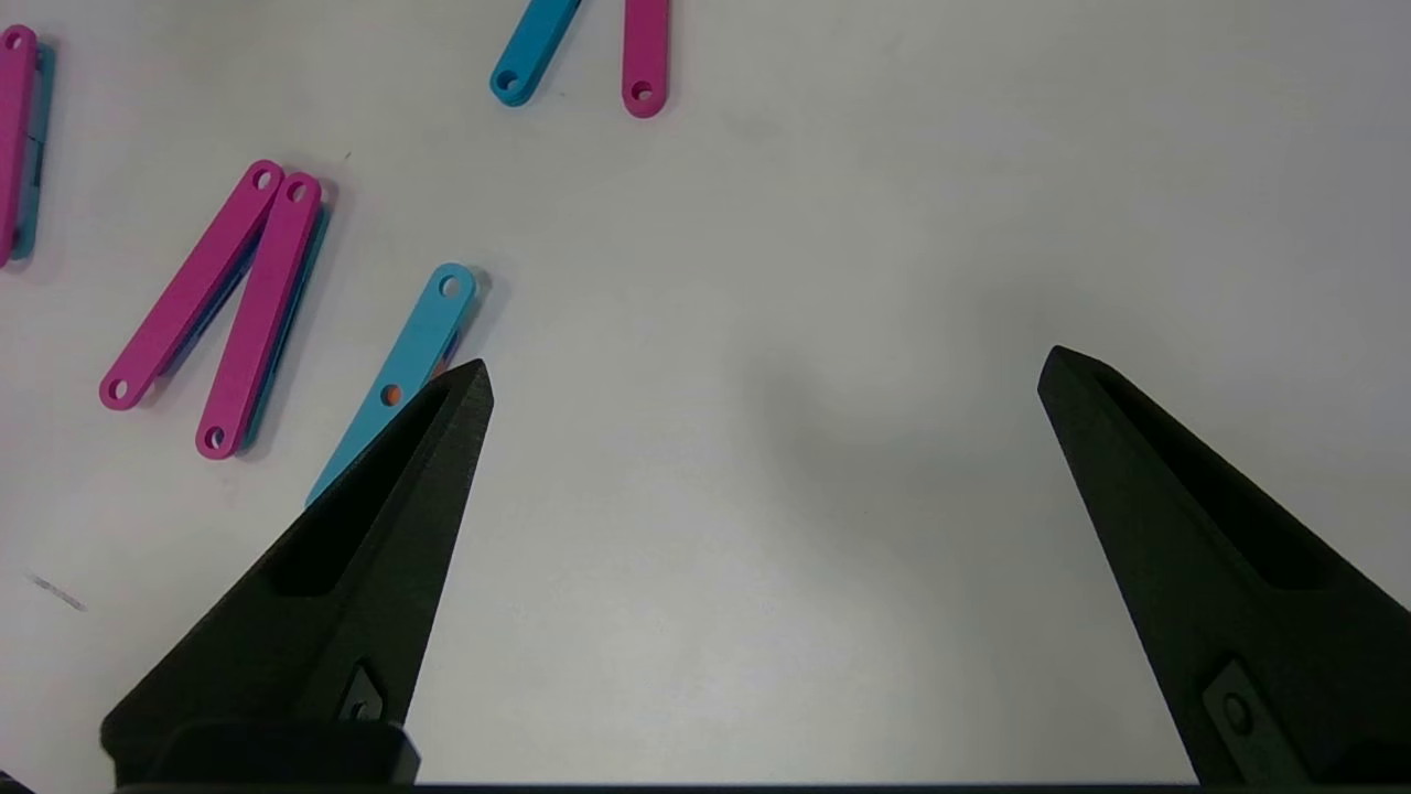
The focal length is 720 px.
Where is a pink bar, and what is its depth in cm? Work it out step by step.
Position in the image: (277, 266)
Endpoints: (213, 459), (306, 174)
Span in pixels = sqrt((306 - 213)^2 + (459 - 174)^2) = 300 px
Real span ≈ 12.9 cm
Distance = focal length * real span / span in pixels = 720 * 12.9 / 300 = 31.0 cm
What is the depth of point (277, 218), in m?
0.312
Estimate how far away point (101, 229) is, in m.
0.345
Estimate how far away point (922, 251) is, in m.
0.272
